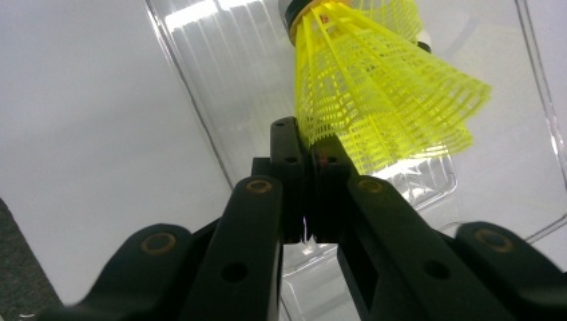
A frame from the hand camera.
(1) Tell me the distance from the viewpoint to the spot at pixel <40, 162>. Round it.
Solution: 6 in.
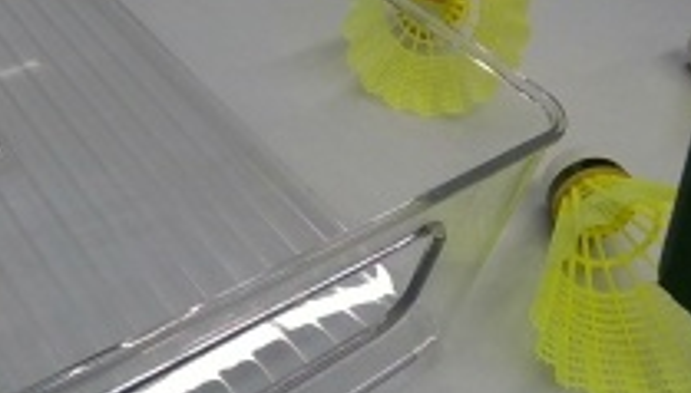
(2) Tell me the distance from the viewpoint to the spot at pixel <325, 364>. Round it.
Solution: 7 in.
